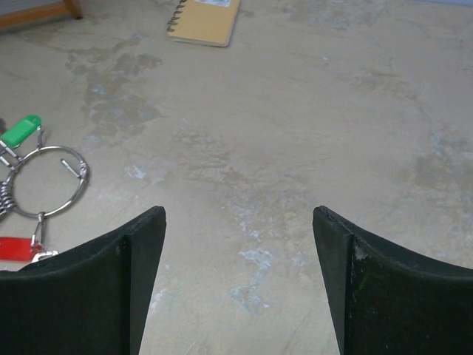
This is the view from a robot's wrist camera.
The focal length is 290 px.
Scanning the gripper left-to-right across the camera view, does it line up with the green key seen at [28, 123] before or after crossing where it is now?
before
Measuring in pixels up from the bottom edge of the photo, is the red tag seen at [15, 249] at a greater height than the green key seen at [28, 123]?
no
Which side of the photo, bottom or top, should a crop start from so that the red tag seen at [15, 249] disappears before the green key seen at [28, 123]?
bottom
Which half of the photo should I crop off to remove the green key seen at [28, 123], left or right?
left
